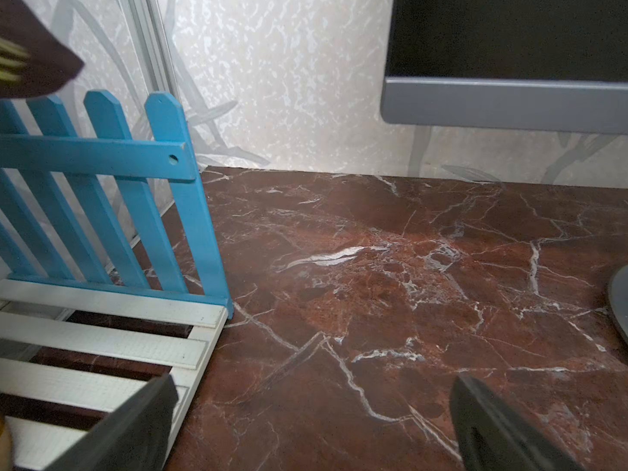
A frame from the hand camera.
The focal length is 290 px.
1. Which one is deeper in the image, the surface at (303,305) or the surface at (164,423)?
surface at (303,305)
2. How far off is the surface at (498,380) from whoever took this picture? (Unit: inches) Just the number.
8.4
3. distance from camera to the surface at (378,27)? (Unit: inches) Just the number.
14.7
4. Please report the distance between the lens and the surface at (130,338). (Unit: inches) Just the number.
8.5
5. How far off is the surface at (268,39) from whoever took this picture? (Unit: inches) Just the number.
15.6
